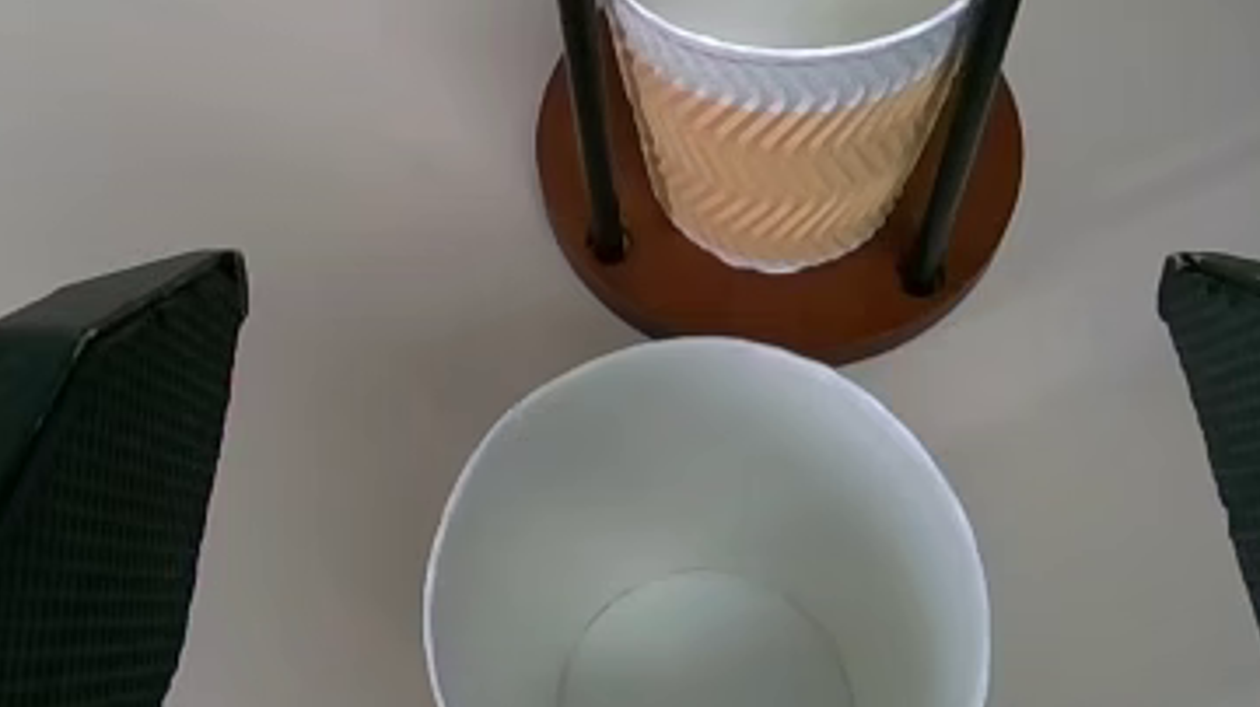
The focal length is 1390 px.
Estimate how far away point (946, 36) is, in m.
0.211
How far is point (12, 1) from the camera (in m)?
0.348
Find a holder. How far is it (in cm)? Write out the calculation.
Pixel: (848, 309)
Opposite edges: (545, 104), (1020, 128)
Size in the image = sqrt((1020 - 545)^2 + (128 - 104)^2) = 476 px
Actual size: about 10.3 cm
Depth = focal length * actual size / size in the image = 1390 * 10.3 / 476 = 30.1 cm
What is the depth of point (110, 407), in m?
0.078
